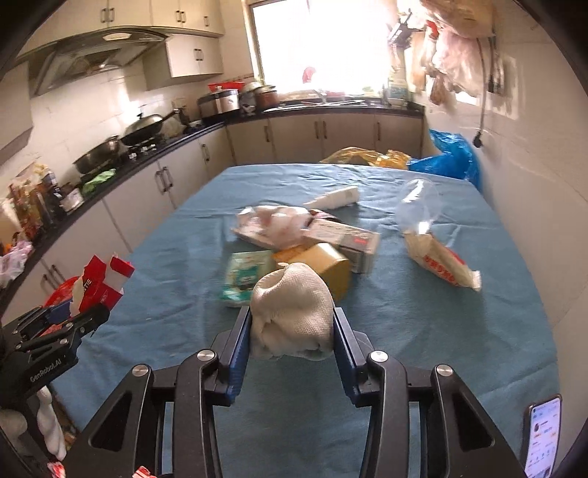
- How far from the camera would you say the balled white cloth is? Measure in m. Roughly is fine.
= 0.11
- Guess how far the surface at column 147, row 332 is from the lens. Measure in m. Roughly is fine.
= 0.23
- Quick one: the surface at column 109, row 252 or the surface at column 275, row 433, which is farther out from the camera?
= surface at column 109, row 252
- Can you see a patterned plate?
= Nope.
